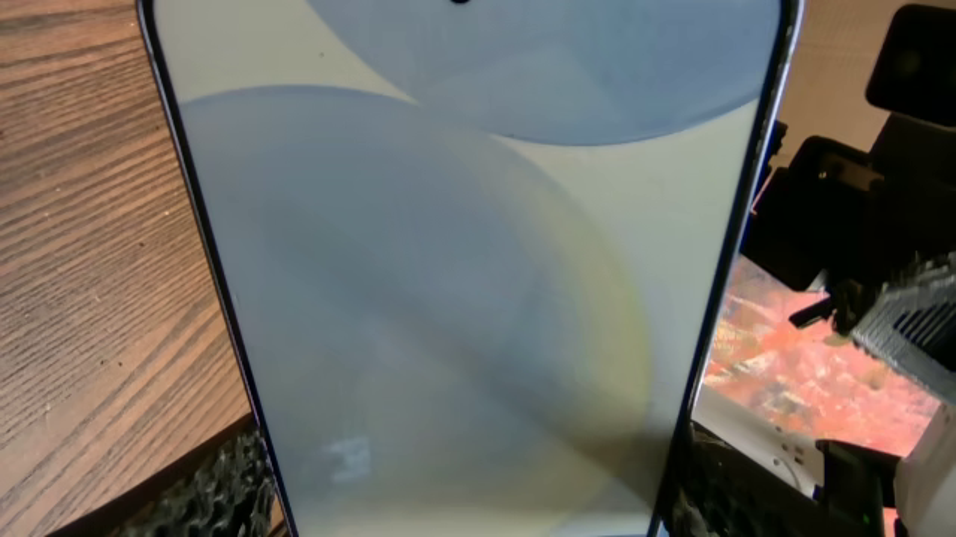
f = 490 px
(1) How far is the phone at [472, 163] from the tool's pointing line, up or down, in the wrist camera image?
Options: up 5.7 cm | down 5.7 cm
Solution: up 5.7 cm
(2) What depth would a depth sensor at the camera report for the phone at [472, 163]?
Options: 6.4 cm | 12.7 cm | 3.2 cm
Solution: 6.4 cm
